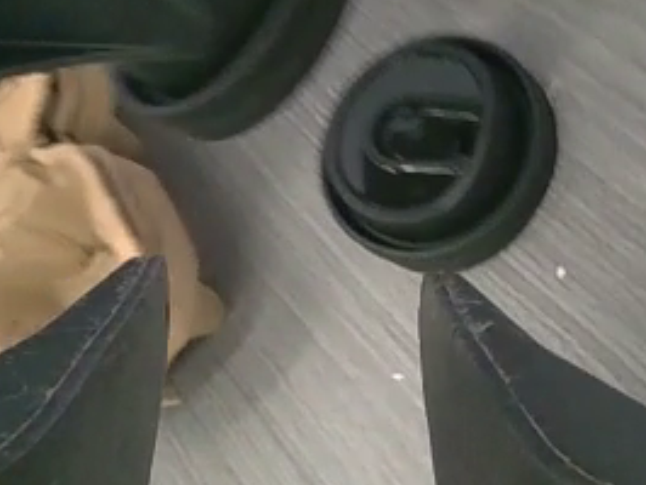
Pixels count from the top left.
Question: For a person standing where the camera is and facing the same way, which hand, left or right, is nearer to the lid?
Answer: right

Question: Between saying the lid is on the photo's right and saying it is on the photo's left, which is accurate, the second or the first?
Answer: the first

